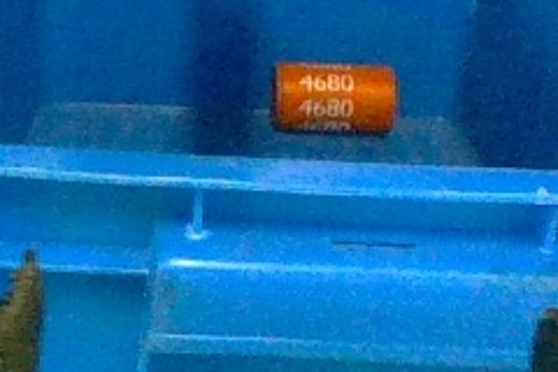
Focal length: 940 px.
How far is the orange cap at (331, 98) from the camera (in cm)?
60.9
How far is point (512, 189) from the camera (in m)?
0.207
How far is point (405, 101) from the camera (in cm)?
63.3
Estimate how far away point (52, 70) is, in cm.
62.7
